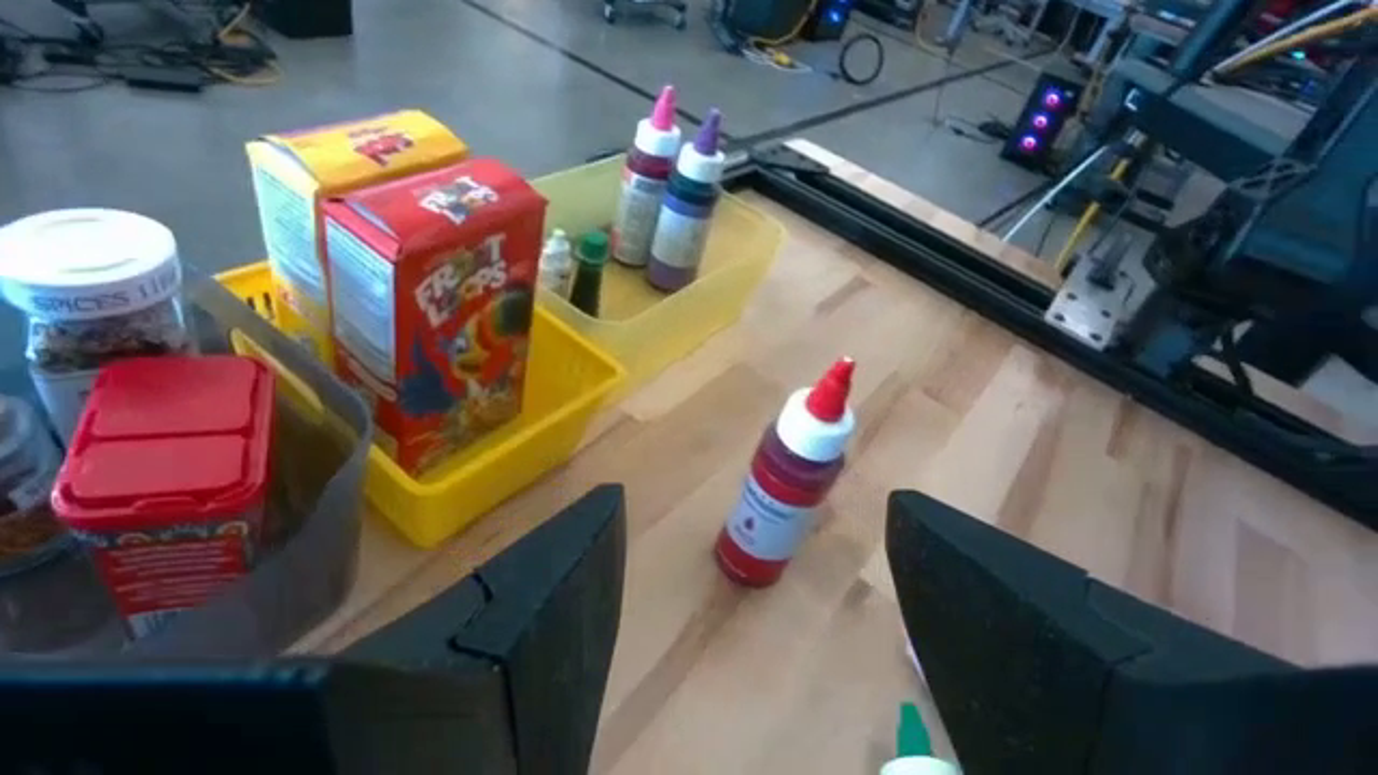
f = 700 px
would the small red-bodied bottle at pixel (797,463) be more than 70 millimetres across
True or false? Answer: False
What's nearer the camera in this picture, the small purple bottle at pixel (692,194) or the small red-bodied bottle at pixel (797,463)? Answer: small red-bodied bottle
